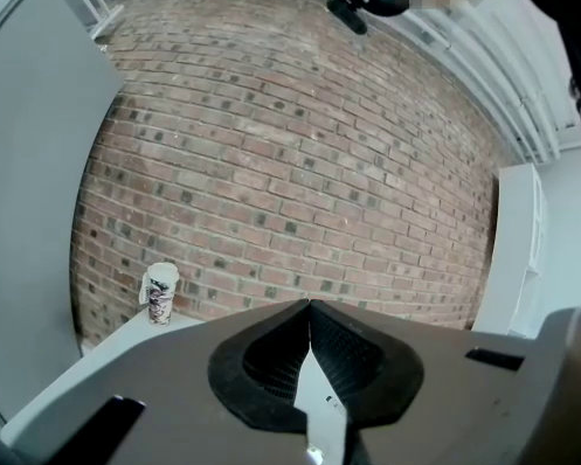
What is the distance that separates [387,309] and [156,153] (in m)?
1.07

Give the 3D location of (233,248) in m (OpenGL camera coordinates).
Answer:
(-0.184, -0.052, -0.559)

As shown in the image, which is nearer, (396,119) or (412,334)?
(412,334)

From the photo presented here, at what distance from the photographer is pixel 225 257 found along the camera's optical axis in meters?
0.56

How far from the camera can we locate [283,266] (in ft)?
1.93

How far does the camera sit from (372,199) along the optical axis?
0.62m

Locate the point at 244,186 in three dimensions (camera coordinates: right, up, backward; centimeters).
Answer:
(-14.8, 14.6, -54.7)

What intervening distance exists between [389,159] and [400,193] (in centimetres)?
14.8

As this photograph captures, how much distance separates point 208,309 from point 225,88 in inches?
30.58

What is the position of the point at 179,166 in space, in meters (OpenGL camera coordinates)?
(-0.369, 0.209, -0.510)

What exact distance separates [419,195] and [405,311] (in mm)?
532

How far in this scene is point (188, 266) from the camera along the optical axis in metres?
0.54

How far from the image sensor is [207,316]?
56.2 cm

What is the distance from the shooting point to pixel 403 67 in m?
0.59

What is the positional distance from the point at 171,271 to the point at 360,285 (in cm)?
64.0

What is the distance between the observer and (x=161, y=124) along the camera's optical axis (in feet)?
1.58

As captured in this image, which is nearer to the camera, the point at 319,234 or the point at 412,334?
the point at 412,334

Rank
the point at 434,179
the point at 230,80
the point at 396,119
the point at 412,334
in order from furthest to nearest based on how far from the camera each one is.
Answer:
the point at 434,179, the point at 396,119, the point at 230,80, the point at 412,334

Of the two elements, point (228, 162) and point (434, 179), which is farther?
point (434, 179)

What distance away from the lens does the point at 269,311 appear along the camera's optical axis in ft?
0.32

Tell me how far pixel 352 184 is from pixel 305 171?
18.0 cm

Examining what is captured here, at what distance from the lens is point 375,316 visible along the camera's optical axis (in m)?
0.09

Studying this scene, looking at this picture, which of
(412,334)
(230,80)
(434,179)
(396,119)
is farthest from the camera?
(434,179)
